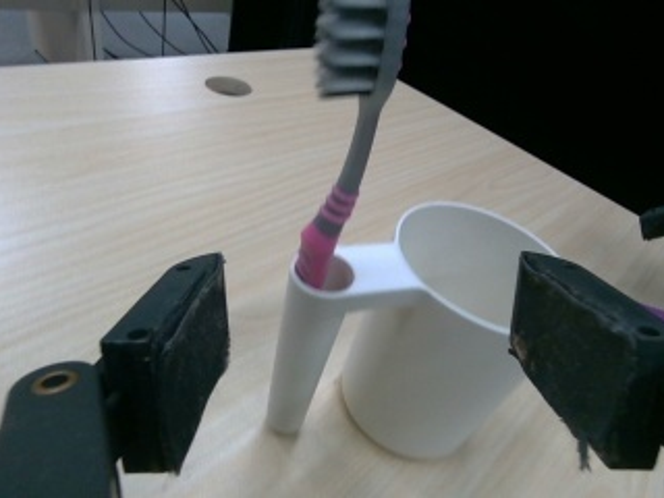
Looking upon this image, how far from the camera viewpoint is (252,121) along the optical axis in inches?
16.91

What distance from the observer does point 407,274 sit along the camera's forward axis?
0.15 metres

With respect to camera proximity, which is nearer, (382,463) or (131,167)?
(382,463)

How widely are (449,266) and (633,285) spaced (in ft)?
0.83

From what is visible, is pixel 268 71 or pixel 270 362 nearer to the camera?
pixel 270 362

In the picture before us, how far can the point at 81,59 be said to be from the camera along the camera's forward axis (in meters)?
1.53

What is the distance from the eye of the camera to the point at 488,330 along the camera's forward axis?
145mm

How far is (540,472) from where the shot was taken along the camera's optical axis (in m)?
0.22

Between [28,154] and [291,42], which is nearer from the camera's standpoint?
[28,154]

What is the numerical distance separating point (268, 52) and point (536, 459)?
0.54 m

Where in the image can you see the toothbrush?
(353, 156)

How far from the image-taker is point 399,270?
154mm

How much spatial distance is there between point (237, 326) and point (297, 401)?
7.6cm

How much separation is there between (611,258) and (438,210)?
28.3cm

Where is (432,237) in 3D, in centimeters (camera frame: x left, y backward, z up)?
(-4.6, -20.6, 0.5)

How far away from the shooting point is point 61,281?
0.24m

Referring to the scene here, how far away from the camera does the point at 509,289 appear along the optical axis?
20.6cm

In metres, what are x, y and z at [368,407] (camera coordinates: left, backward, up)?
(-0.016, -0.199, -0.070)
